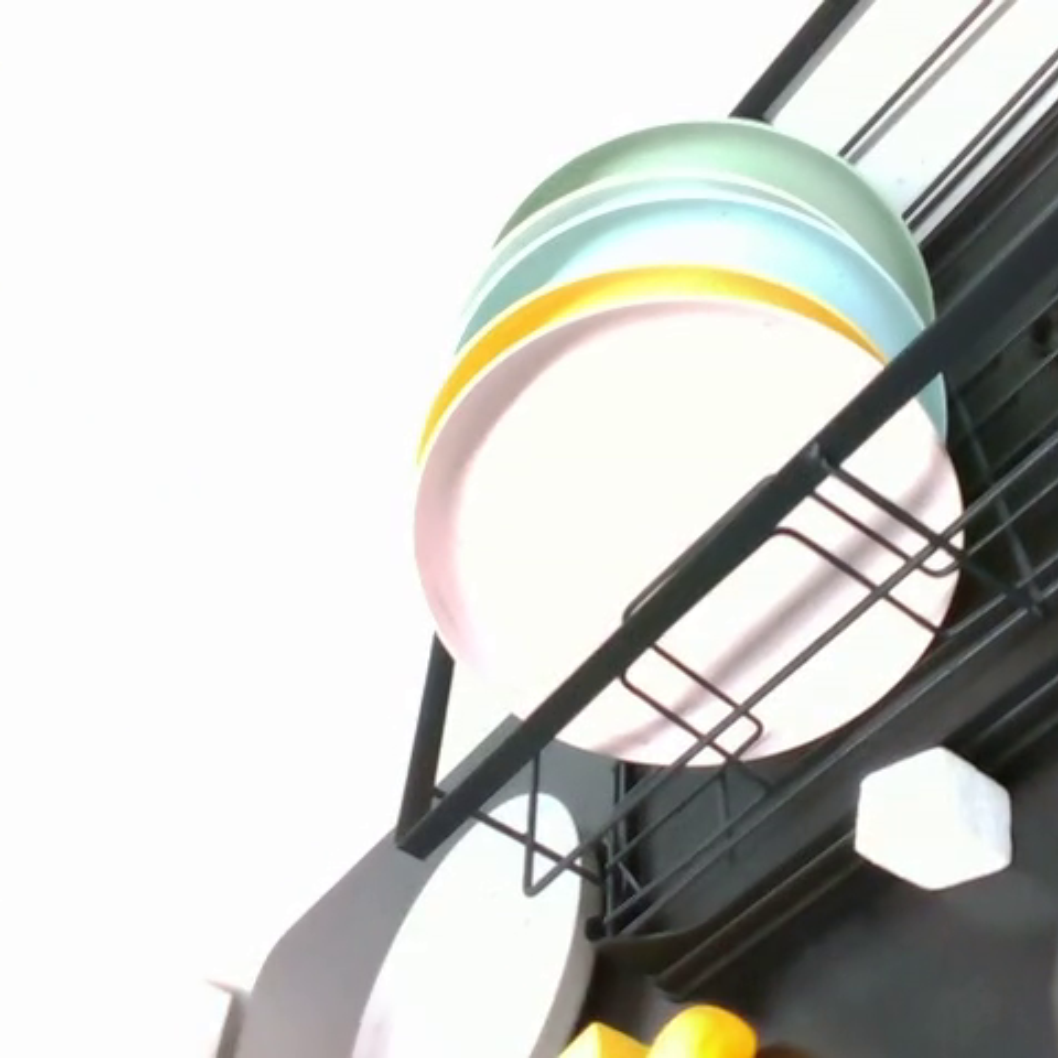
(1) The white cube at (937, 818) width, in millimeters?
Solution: roughly 49mm
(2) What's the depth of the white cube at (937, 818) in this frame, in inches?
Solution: roughly 16.4in
